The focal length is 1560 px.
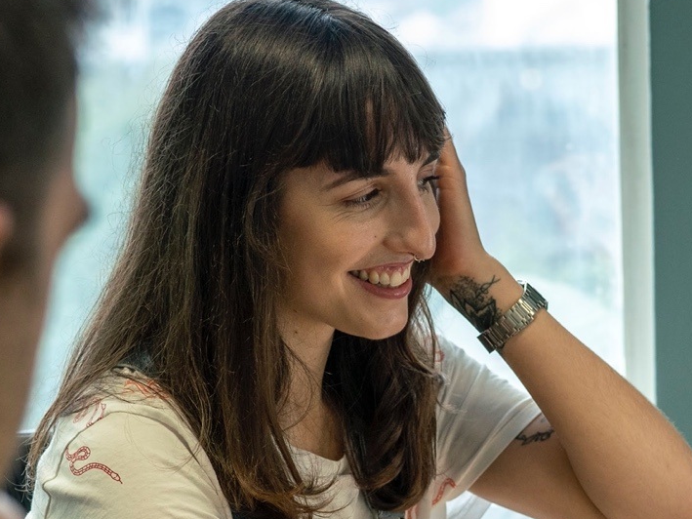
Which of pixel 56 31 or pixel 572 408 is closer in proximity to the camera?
pixel 56 31

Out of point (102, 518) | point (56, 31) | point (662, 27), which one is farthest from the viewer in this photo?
point (662, 27)

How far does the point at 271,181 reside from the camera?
58.8 inches

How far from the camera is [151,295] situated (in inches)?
60.0

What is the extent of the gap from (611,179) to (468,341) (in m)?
0.31

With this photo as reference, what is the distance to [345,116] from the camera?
1484 millimetres

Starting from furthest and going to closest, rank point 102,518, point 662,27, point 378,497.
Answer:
point 662,27 → point 378,497 → point 102,518

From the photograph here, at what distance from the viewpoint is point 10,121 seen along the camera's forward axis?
58cm

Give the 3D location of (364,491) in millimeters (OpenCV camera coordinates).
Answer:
(19, 238, 1598)

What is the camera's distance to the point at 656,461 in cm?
169

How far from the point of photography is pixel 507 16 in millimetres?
2210

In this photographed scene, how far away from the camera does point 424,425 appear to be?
166cm

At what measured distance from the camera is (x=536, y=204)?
221 cm

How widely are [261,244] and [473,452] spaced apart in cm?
44

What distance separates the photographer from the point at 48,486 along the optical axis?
1.40 meters

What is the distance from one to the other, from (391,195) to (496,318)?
22cm

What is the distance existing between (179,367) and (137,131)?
1.42 feet

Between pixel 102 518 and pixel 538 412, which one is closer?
pixel 102 518

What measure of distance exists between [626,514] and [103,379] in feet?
2.00

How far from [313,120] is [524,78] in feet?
2.59

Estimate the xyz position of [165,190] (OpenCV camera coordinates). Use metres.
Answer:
(-0.17, -0.07, 1.54)

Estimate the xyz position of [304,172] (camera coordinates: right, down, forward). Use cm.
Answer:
(-4, -8, 149)
